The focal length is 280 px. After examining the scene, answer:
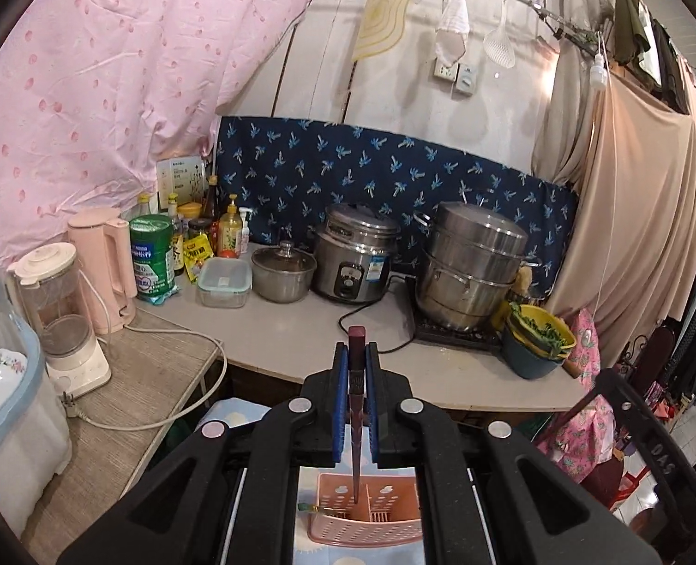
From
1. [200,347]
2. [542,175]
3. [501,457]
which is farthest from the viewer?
[542,175]

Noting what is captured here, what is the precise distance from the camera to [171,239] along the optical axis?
2.020 feet

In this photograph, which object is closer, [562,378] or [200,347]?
[200,347]

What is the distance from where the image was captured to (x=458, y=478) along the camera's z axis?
46 millimetres

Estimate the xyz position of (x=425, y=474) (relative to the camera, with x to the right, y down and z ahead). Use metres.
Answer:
(0.017, 0.042, 0.050)

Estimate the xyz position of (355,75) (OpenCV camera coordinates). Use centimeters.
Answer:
(2.3, -79.2, 87.9)

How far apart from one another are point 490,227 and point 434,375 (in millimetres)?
380

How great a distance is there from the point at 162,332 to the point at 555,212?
1.31 meters

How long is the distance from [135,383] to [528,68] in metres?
1.64

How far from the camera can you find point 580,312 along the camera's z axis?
88.7 centimetres

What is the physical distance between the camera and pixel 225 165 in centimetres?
97.9

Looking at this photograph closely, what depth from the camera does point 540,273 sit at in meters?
0.91

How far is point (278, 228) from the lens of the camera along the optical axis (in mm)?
1108

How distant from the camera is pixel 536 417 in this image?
0.77m

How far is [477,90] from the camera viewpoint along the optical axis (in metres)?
0.85

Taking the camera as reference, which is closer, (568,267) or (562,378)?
(562,378)

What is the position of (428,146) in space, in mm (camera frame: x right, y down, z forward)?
(276, -467, 871)

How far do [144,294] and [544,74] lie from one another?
5.574 feet

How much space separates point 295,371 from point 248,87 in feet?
3.55

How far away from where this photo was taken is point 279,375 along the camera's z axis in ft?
1.82

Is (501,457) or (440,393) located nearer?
(501,457)

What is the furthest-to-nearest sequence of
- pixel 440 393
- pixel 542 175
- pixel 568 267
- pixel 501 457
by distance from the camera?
pixel 542 175
pixel 568 267
pixel 440 393
pixel 501 457

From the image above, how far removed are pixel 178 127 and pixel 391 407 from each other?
98.1cm
